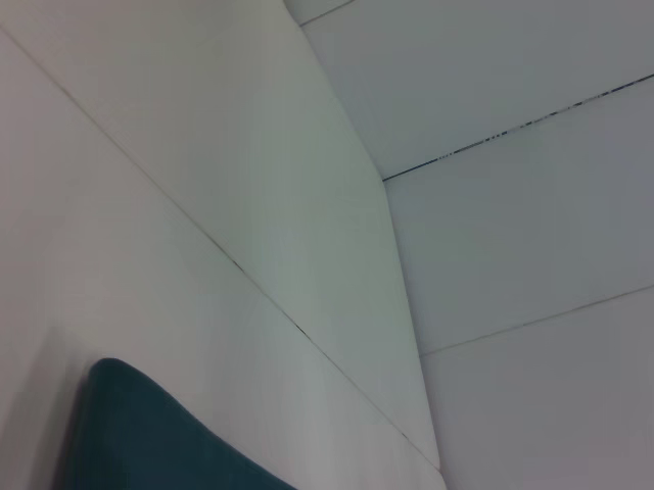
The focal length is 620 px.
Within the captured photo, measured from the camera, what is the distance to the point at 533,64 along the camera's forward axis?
3.443ft

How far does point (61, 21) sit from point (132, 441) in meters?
0.235

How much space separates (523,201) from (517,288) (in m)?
0.165

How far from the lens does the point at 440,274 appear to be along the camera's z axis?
1.087 meters

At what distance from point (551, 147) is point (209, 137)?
0.788 m

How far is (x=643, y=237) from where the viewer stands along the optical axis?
959 millimetres

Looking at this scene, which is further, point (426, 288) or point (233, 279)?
point (426, 288)

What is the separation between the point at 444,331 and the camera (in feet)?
3.384

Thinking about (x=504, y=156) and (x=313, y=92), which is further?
(x=504, y=156)

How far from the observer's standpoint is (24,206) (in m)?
0.278

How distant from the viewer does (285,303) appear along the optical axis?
1.752 ft

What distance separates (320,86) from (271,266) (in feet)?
1.663

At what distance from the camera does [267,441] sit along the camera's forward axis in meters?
0.419

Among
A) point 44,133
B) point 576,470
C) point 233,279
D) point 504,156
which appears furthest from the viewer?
point 504,156

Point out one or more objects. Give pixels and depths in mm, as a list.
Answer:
- white table [205, 153]: 482 mm
- blue shirt [144, 434]: 302 mm

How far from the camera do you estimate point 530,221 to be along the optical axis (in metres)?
1.059

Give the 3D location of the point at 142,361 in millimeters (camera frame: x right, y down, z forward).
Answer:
(-91, 58, 320)

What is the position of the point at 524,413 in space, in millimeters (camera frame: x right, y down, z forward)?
(296, 239, 911)
